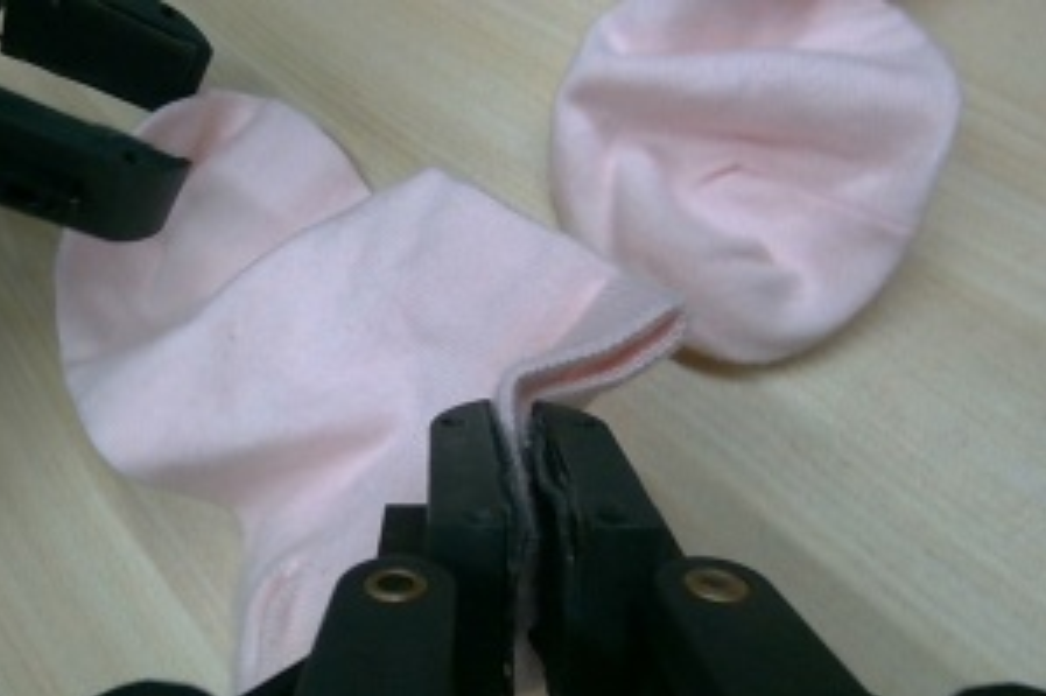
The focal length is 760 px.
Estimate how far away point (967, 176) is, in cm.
14.3
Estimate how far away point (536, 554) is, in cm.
8.7
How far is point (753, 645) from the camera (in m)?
0.060
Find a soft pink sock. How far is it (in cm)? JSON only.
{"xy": [320, 309], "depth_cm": 12.7}
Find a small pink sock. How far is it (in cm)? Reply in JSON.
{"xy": [760, 113], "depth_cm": 13.9}
